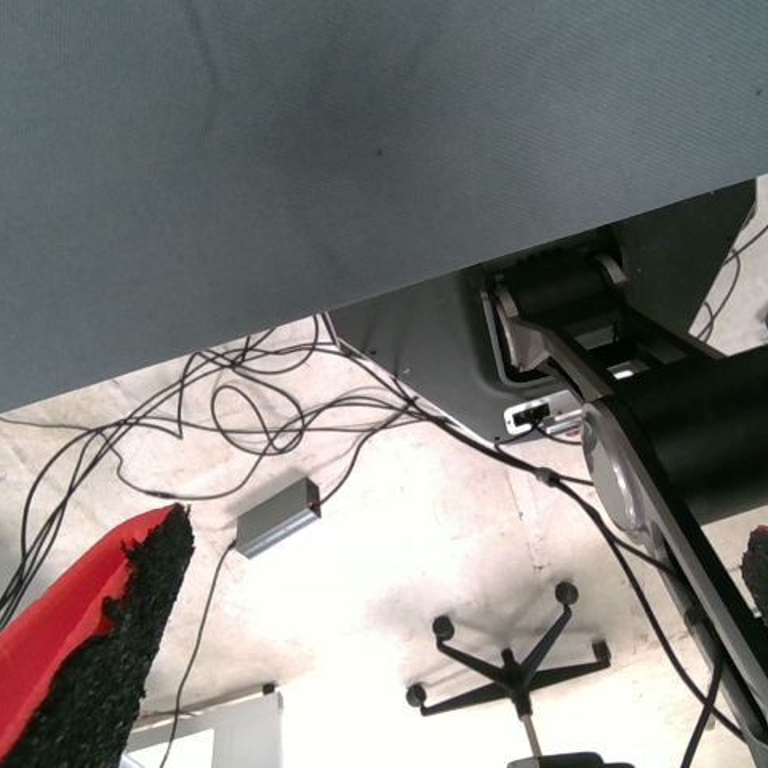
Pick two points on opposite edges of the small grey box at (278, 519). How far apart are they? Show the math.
Real span ≈ 9.0 cm
Opposite edges: (267, 501), (287, 534)
Span in pixels = √((287 − 267)² + (534 − 501)²) = 39 px
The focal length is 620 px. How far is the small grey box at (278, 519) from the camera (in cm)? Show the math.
Distance from the camera = focal length × real span ÷ span in pixels = 620 × 9.0 ÷ 39 = 143.1 cm
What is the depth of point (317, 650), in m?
1.863
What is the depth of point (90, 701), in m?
0.069
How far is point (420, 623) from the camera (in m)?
1.864
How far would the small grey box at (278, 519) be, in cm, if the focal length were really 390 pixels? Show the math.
Distance from the camera = focal length × real span ÷ span in pixels = 390 × 9.0 ÷ 39 = 90.0 cm
